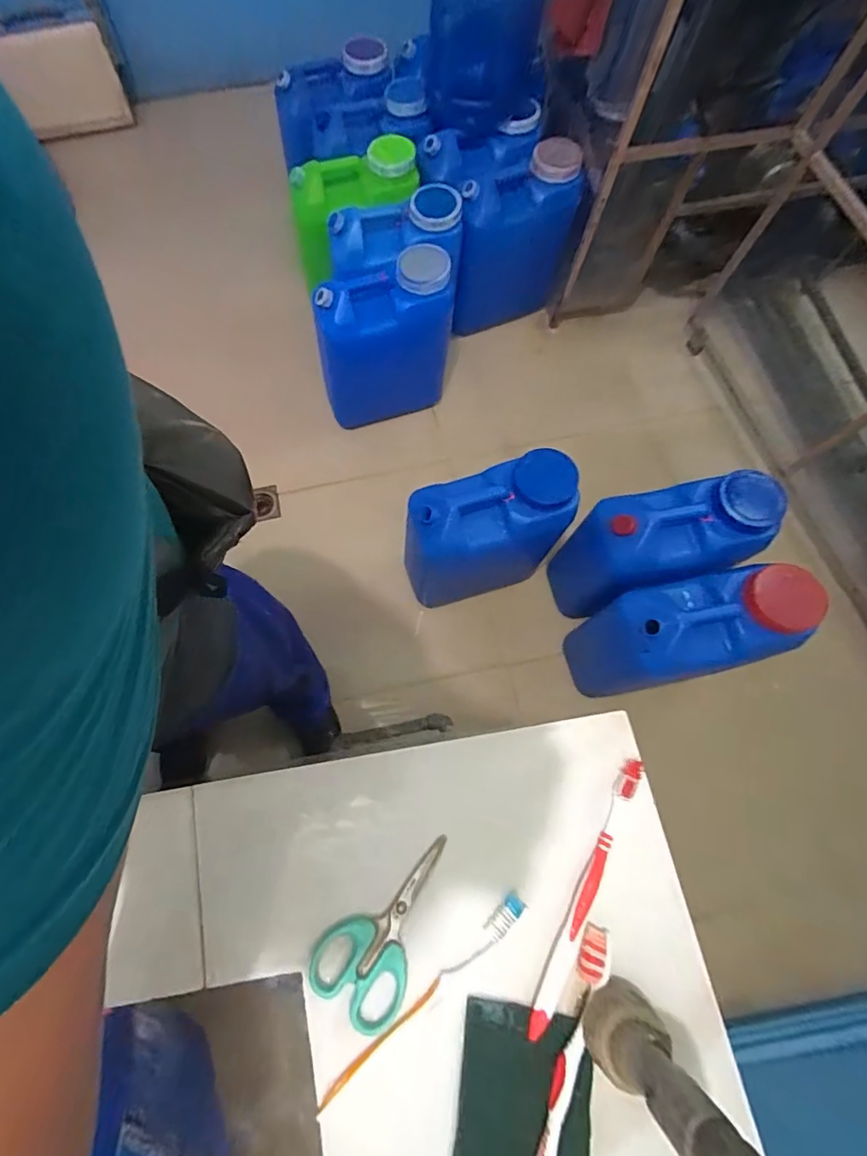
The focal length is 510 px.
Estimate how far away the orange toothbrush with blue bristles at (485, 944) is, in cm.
33.3
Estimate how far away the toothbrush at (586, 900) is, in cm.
34.7
